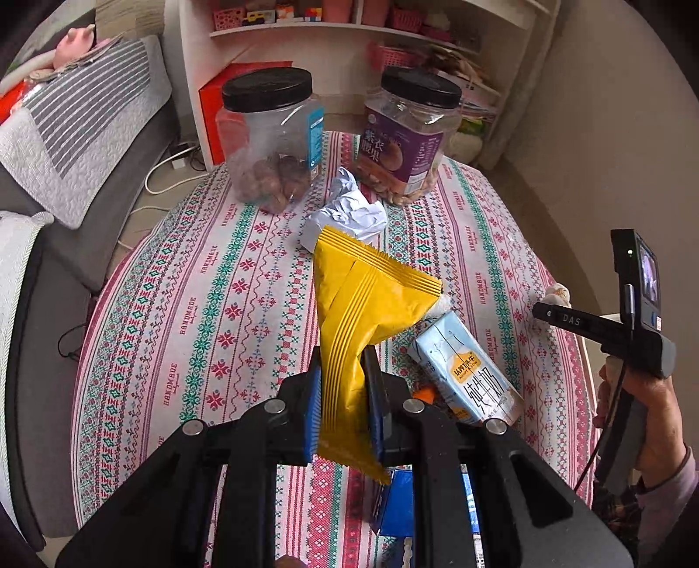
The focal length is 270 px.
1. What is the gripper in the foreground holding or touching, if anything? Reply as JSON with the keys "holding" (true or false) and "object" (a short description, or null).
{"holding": true, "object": "yellow foil packet"}
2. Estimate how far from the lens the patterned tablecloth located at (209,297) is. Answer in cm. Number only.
24.8
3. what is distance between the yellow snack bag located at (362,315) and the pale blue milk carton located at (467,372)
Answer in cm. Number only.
14.4
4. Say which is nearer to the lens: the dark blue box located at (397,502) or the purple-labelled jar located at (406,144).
dark blue box
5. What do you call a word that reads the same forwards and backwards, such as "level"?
A palindrome
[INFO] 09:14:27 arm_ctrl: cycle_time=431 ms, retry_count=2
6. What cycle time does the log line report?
431 ms
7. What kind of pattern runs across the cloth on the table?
It has bands of red and green geometric and floral motifs on a pale background, with the word "HANDMADE" repeated.
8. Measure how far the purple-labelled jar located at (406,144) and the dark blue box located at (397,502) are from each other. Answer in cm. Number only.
32.9
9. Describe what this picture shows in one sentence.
A black two-fingered gripper holds a yellow packet over a cloth-covered table with two clear jars, a carton and crumpled foil or paper, while a hand at the right holds a black device with a small screen.
